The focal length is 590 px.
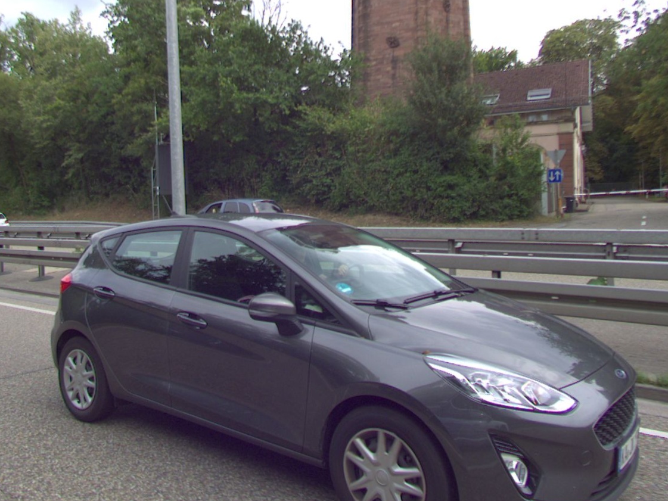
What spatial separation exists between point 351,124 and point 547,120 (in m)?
15.2

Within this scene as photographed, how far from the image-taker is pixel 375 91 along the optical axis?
34.6m

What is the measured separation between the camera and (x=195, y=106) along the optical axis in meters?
30.0

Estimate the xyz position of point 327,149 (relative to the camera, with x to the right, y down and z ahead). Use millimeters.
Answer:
(-335, -4744, 28747)

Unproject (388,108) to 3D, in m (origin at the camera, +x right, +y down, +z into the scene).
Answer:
(2.51, -6.45, 27.78)

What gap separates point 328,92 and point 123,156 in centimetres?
1826

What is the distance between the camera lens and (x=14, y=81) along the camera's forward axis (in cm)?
4611

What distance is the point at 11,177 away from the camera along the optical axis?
5083 centimetres

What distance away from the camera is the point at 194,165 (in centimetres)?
3844

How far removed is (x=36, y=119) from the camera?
1636 inches

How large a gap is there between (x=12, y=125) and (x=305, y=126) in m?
29.9

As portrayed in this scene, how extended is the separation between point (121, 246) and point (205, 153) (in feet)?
102

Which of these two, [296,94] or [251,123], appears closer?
[296,94]

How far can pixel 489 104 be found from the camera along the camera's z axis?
24.1 m

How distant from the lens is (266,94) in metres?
28.6

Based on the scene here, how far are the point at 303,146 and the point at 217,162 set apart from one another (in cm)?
838

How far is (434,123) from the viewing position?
2539 cm

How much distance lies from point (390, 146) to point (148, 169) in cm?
1565

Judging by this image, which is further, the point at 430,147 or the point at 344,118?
the point at 344,118

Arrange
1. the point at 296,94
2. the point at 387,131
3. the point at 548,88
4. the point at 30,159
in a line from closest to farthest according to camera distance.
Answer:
the point at 387,131 → the point at 296,94 → the point at 548,88 → the point at 30,159

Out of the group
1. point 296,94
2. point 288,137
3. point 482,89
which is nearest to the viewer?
point 482,89

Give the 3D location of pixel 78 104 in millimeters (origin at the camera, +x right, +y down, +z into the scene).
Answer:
(-18304, -10159, 40360)

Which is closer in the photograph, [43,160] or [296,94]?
[296,94]
